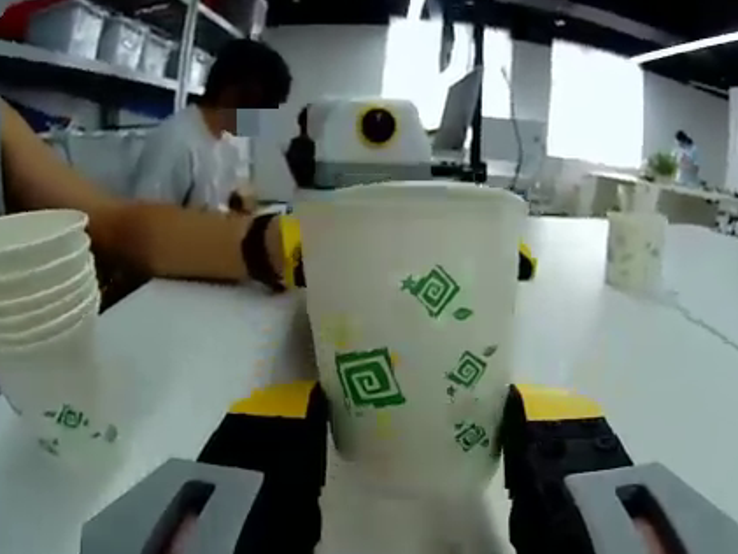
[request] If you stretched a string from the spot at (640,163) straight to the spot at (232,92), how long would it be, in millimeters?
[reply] Around 5944 mm, point to point.
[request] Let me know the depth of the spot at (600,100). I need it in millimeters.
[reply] That's 4267 mm.
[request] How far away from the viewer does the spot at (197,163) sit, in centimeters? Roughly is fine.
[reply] Maybe 90 cm.
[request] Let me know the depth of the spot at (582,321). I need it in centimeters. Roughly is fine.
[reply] Around 30 cm.
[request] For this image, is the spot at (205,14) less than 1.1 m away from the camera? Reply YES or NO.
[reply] NO
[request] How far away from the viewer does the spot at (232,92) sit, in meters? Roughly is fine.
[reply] 0.93 m or so.
